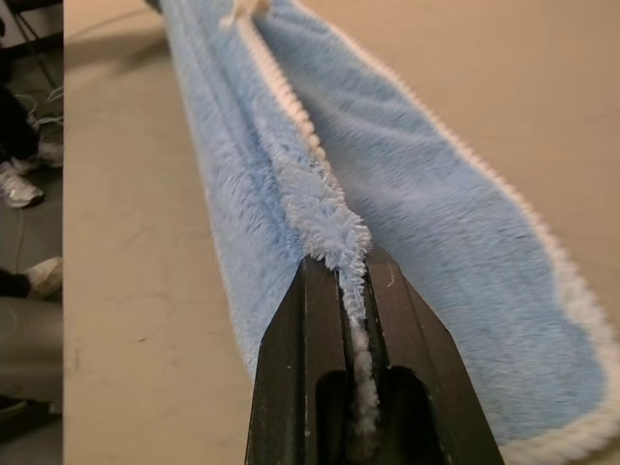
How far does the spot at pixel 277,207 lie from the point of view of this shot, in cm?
10.0 centimeters
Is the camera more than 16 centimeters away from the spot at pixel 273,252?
No
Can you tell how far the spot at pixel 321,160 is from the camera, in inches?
3.9 inches
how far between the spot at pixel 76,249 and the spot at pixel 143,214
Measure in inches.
1.6 inches
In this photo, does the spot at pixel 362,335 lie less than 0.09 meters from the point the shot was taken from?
Yes
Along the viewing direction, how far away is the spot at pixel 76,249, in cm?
21.6 centimeters
